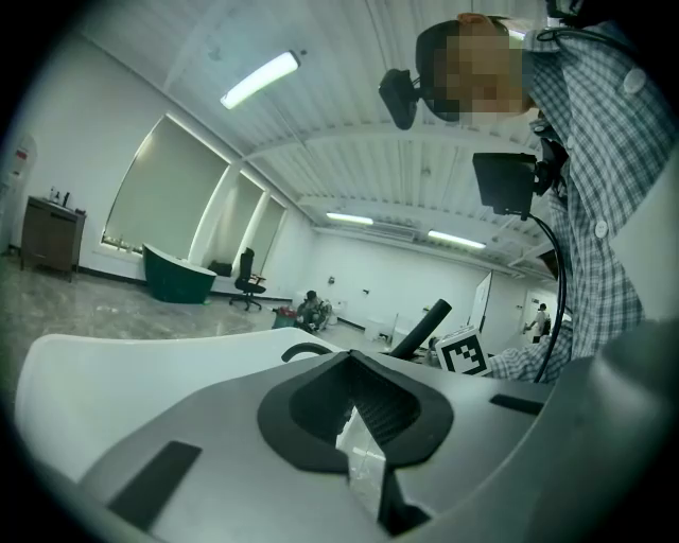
Prompt: Estimate how far from the lens the spot at pixel x=211, y=315 is.
Response: 213 centimeters

Prompt: Next, the distance between the spot at pixel x=412, y=192 and the spot at pixel x=211, y=315.
Response: 418 centimeters

Prompt: What's the depth to the spot at pixel x=458, y=357?
Response: 19 centimeters

Prompt: Compare the depth of the spot at pixel x=223, y=322 and the spot at pixel x=479, y=239; which is closer to the camera?
Response: the spot at pixel x=223, y=322

Prompt: Is the distance from the camera to the spot at pixel x=393, y=232 smaller than the distance from the camera to the spot at pixel x=254, y=130?
Response: no

Prompt: What depth does the camera see the spot at pixel x=412, y=192 at?
Response: 276 centimeters

